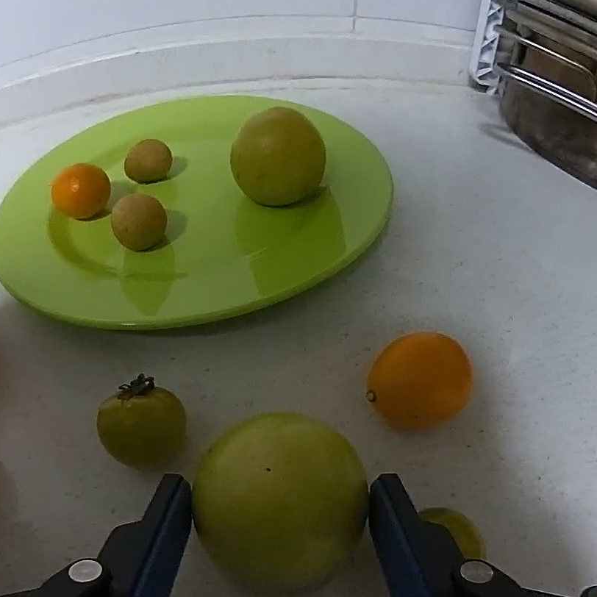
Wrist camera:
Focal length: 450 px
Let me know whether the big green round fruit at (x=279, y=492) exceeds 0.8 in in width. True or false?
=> true
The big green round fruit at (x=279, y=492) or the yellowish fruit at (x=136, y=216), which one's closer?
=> The nearer one is the big green round fruit.
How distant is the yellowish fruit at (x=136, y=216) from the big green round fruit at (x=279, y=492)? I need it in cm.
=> About 15.0 cm.
